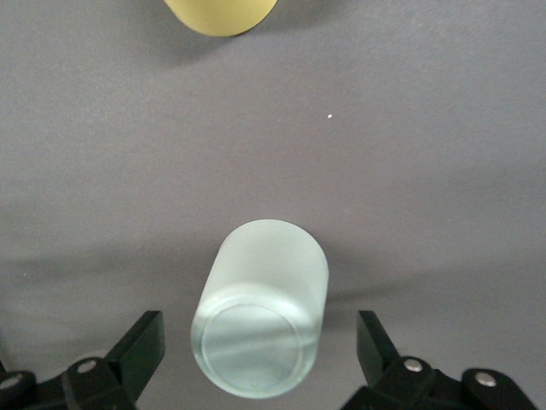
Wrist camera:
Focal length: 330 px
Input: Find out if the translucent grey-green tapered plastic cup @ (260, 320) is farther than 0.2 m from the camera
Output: no
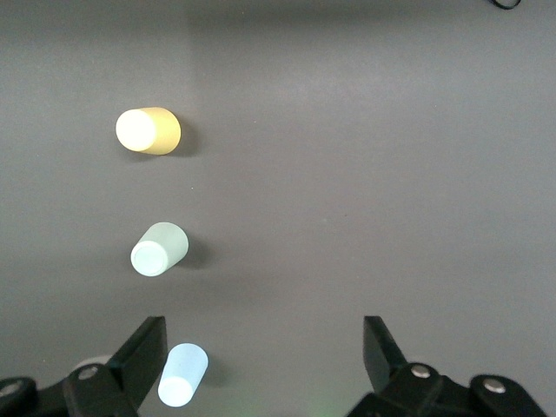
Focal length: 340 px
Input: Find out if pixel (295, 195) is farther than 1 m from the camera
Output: no
